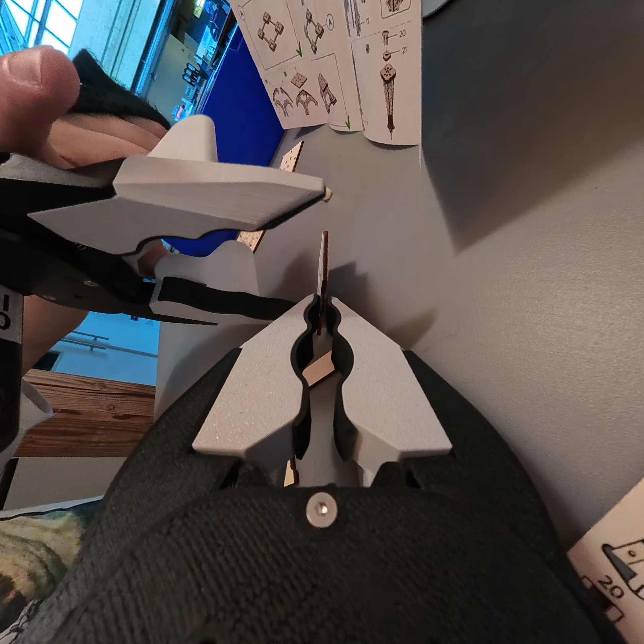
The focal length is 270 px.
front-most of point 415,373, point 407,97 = point 415,373
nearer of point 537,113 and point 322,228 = point 537,113
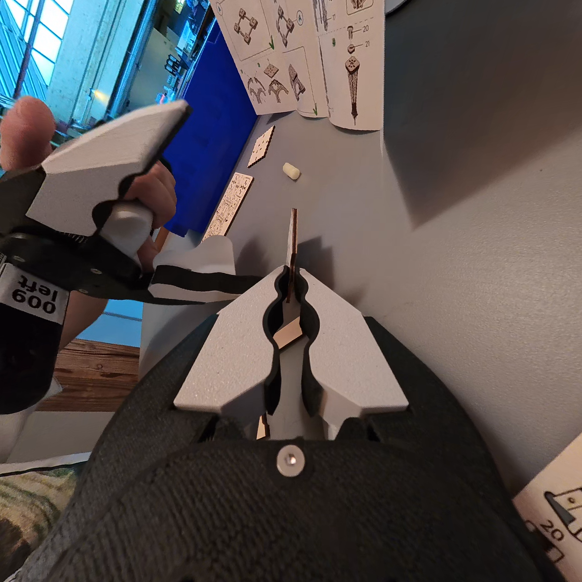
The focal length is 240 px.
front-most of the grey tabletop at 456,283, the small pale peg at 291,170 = grey tabletop
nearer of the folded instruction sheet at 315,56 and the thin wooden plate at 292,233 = thin wooden plate
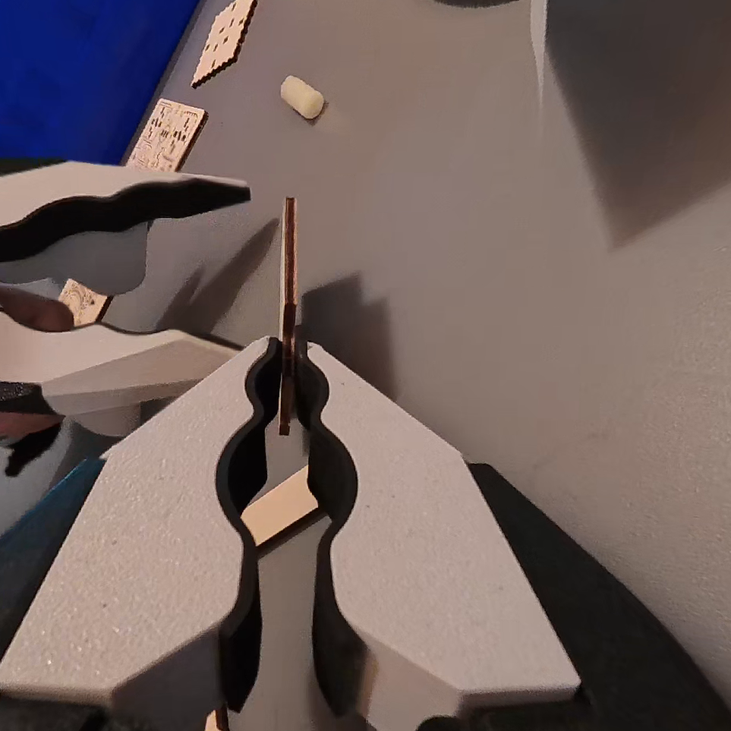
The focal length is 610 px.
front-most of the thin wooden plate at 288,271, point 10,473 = thin wooden plate at 288,271
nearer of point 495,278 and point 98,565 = point 98,565
